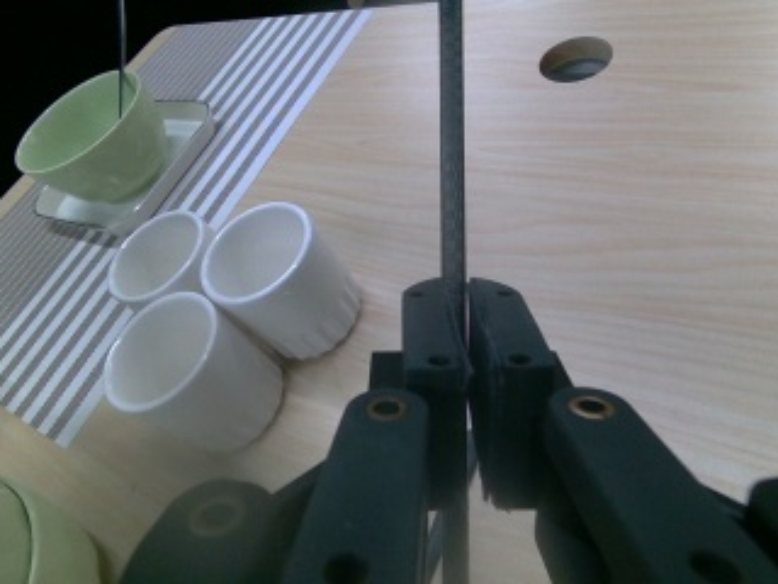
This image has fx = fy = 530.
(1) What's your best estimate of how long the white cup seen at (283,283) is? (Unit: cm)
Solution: 8.4 cm
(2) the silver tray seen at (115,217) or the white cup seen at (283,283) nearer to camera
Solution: the white cup
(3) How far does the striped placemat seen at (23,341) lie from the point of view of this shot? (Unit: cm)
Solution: 40.4 cm
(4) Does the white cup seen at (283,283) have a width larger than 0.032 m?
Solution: yep
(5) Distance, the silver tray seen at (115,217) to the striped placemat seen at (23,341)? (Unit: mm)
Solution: 121 mm
